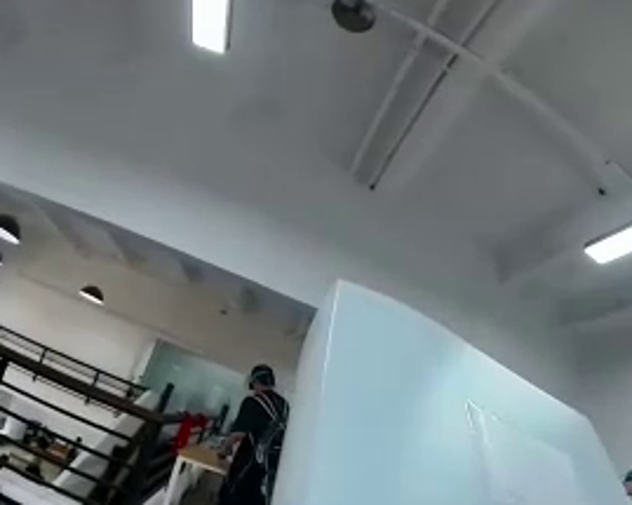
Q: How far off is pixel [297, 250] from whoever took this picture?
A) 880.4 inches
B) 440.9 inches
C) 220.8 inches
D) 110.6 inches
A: D
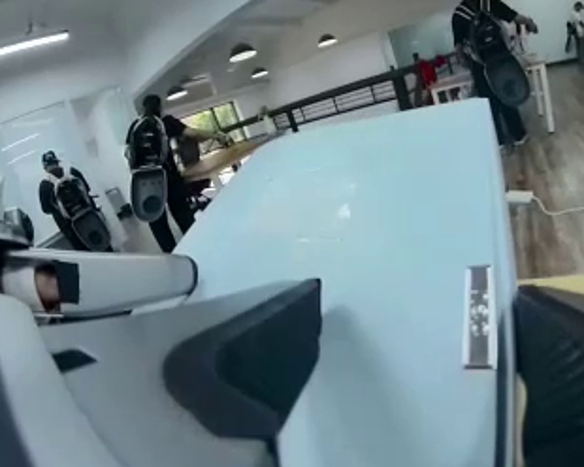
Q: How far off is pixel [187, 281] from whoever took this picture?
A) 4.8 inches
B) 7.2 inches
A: B
